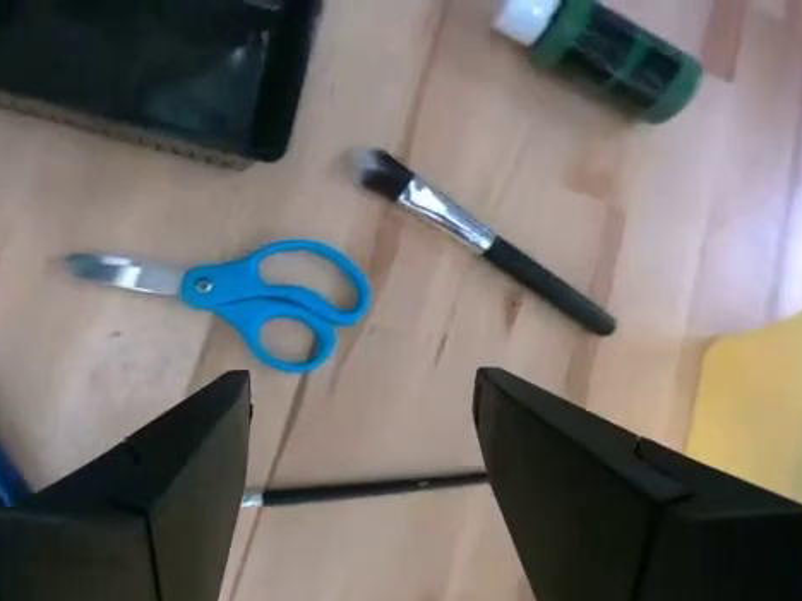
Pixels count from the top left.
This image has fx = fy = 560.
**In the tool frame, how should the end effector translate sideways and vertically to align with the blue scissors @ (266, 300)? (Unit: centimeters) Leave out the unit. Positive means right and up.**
-3.5, -2.5

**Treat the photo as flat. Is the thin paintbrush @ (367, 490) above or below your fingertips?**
below

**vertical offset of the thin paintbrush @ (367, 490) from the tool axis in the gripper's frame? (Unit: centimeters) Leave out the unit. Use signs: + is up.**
-9.9

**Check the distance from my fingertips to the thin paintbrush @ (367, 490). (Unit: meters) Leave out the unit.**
0.139

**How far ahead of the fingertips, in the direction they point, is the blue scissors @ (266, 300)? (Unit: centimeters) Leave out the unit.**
12.7

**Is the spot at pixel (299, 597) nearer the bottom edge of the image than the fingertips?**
yes

